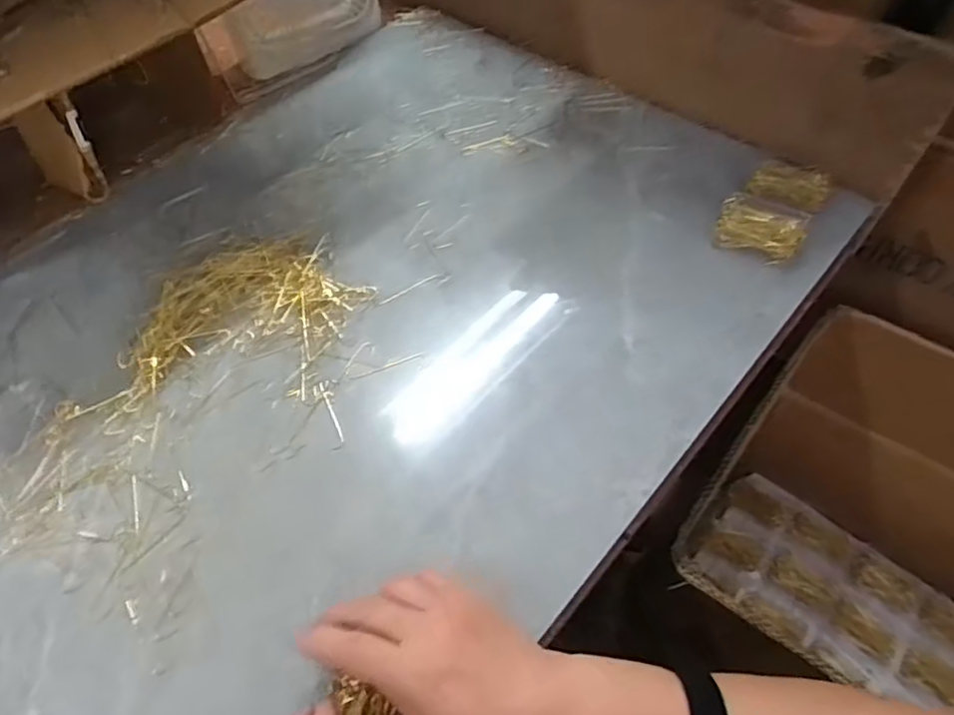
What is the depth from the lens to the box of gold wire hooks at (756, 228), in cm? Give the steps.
Edges: (718, 215), (802, 243)
Physical size parallel to the image plane ≈ 8.1 cm
Size in the image = √((802 - 718)² + (243 - 215)²) = 89 px
Focal length ≈ 630 px
Depth = focal length · physical size / size in the image = 630 · 8.1 / 89 = 57.3 cm
